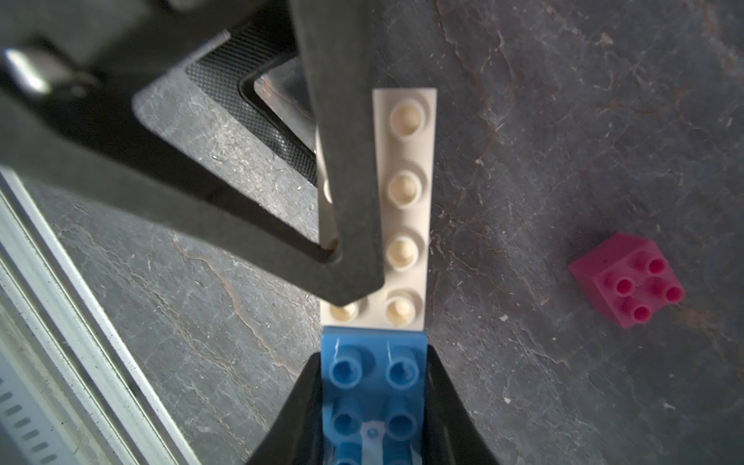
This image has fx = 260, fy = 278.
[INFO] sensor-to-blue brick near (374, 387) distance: 7.3cm
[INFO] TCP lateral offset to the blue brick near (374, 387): right by 0.2cm
